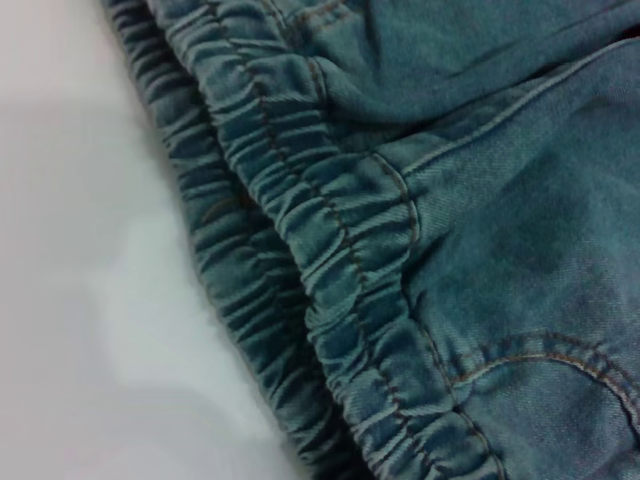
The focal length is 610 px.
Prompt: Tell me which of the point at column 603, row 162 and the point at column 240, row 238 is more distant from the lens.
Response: In this photo, of the point at column 603, row 162 and the point at column 240, row 238, the more distant one is the point at column 603, row 162.

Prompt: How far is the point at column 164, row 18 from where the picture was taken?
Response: Seen from the camera, the point at column 164, row 18 lies at a depth of 0.190m.

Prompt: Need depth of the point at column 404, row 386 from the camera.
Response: In camera coordinates, the point at column 404, row 386 has a depth of 0.187m.

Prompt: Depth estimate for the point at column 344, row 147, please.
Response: In camera coordinates, the point at column 344, row 147 has a depth of 0.208m.

